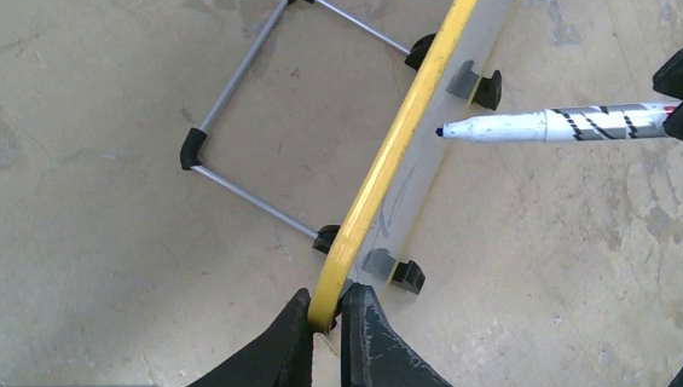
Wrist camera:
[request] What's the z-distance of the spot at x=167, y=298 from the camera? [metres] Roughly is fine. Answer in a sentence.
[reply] The z-distance from the camera to the spot at x=167, y=298 is 0.31 m.
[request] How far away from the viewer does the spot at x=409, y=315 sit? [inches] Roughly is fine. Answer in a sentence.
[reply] The depth of the spot at x=409, y=315 is 13 in.
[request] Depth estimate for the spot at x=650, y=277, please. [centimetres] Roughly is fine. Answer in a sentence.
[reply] Measured from the camera, the spot at x=650, y=277 is 38 cm away.
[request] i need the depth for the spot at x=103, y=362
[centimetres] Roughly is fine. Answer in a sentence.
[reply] Measured from the camera, the spot at x=103, y=362 is 30 cm away.
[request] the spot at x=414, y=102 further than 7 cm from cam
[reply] Yes
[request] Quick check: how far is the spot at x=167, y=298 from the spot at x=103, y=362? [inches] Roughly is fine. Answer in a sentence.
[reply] The actual distance between the spot at x=167, y=298 and the spot at x=103, y=362 is close to 2 in.
